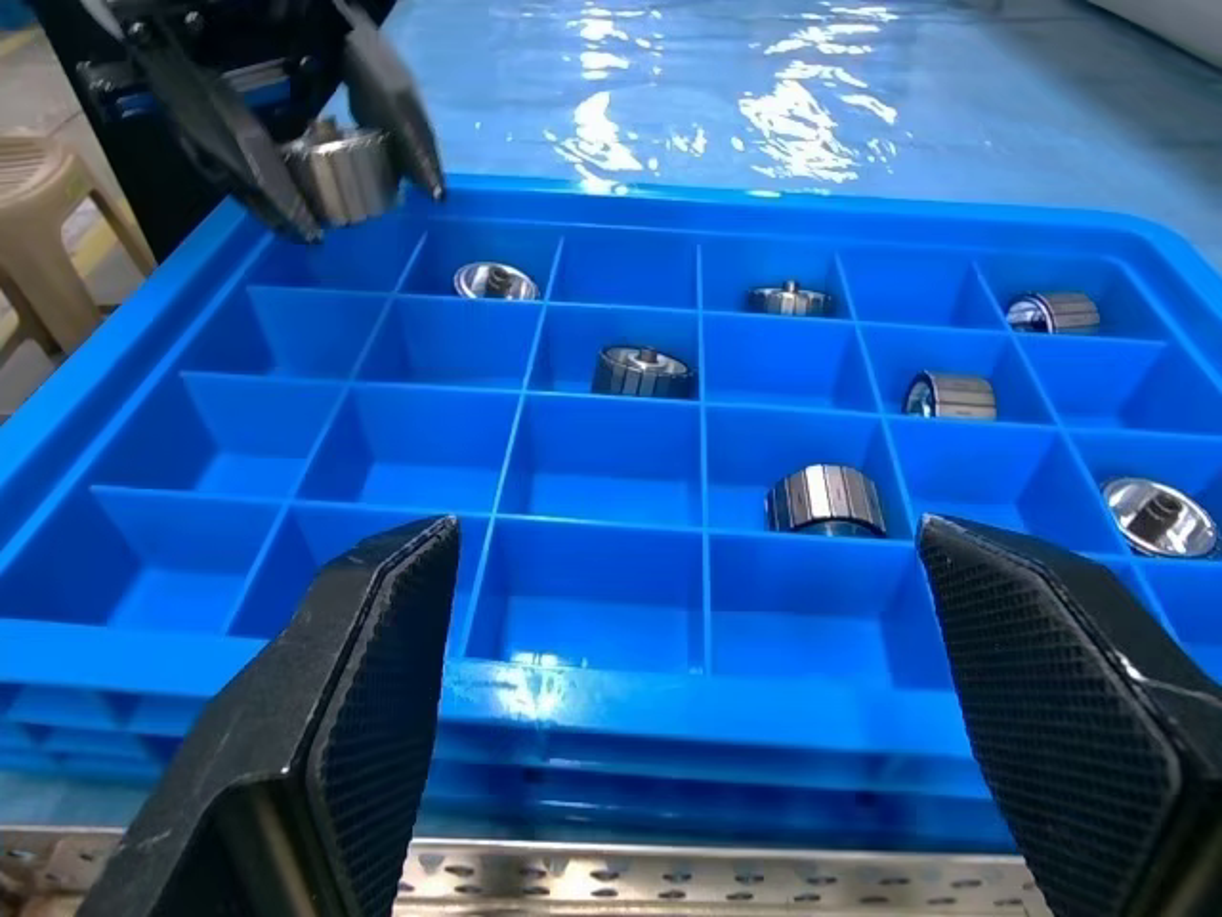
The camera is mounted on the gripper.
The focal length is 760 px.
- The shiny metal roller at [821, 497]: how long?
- 3.1 centimeters end to end.
